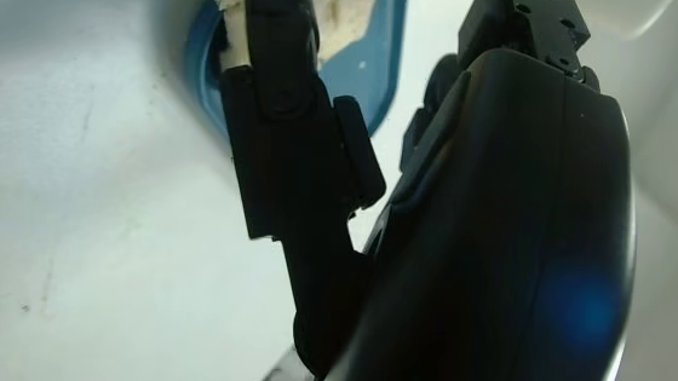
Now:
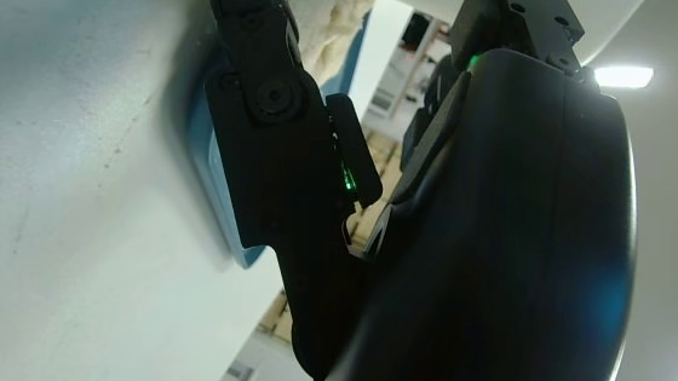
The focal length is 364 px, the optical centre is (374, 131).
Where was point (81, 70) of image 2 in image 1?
[119, 8]
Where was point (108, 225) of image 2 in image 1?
[154, 149]
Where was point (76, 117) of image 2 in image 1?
[119, 46]
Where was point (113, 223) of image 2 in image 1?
[159, 148]
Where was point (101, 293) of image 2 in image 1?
[153, 211]
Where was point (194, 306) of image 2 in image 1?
[248, 259]
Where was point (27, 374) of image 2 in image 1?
[89, 263]
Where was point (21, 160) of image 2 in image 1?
[77, 72]
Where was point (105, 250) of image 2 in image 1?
[154, 172]
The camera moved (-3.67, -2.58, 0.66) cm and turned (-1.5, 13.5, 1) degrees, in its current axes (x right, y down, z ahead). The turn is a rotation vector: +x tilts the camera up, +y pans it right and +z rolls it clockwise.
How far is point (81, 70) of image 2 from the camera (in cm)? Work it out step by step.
In image 1: (119, 8)
Lens distortion: small
Corrected for the turn = (119, 8) rotated by (1.5, -13.5, -1) degrees = (-45, -27)
Parallax in x = -45 - 81 = -126 px
Pixels from centre = -45 - 374 = -419 px
Depth = (focal length * move right - pixels from centre * move ahead) / parallax = (364 * (-3.67) - (-419) * 0.66) / (-126) = (-1335.88 - (-276.54)) / (-126) = -1059.34 / (-126) = 8.4 cm
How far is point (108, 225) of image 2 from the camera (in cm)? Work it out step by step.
In image 1: (154, 149)
Lens distortion: small
Corrected for the turn = (154, 149) rotated by (1.5, -13.5, -1) degrees = (15, 148)
Parallax in x = 15 - 108 = -93 px
Pixels from centre = 15 - 374 = -359 px
Depth = (focal length * move right - pixels from centre * move ahead) / parallax = (364 * (-3.67) - (-359) * 0.66) / (-93) = (-1335.88 - (-236.94)) / (-93) = -1098.94 / (-93) = 11.8 cm
